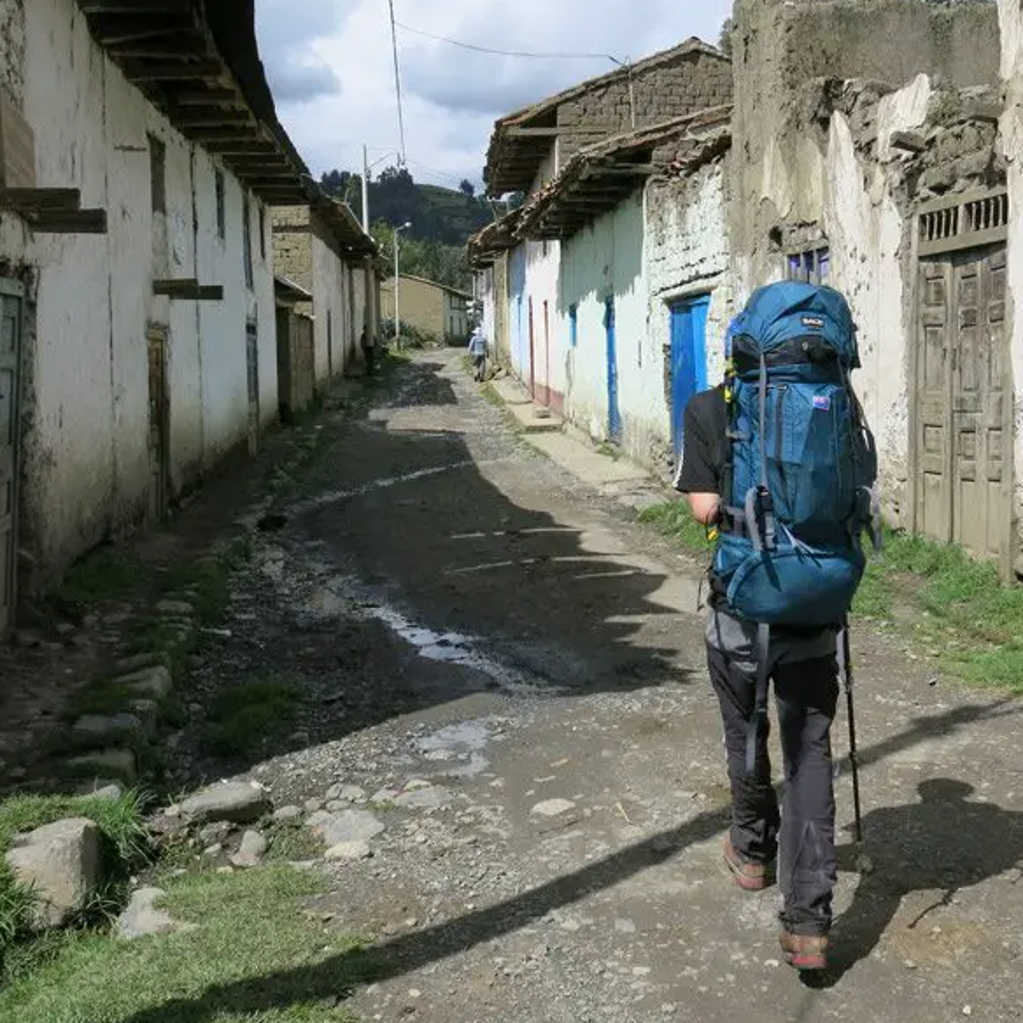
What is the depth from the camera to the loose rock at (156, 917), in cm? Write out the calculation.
Edge pixels: (117, 937), (190, 924)
Physical size across the line of sight ≈ 24.0 cm
Apparent size = √((190 − 117)² + (937 − 924)²) = 74 px
Focal length ≈ 1300 px
Depth = focal length × physical size / apparent size = 1300 × 24.0 / 74 = 421.6 cm
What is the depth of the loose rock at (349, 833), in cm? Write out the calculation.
Edge pixels: (306, 824), (383, 824)
Physical size across the line of sight ≈ 29.5 cm
Apparent size = 383 − 306 = 77 px
Depth = focal length × physical size / apparent size = 1300 × 29.5 / 77 = 498.1 cm
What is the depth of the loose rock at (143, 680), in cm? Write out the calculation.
Edge pixels: (118, 682), (168, 668)
Physical size across the line of sight ≈ 26.5 cm
Apparent size = √((168 − 118)² + (682 − 668)²) = 52 px
Depth = focal length × physical size / apparent size = 1300 × 26.5 / 52 = 662.5 cm
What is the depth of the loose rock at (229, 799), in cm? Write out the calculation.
Edge pixels: (177, 803), (271, 800)
Physical size across the line of sight ≈ 36.8 cm
Apparent size = √((271 − 177)² + (803 − 800)²) = 94 px
Depth = focal length × physical size / apparent size = 1300 × 36.8 / 94 = 508.9 cm
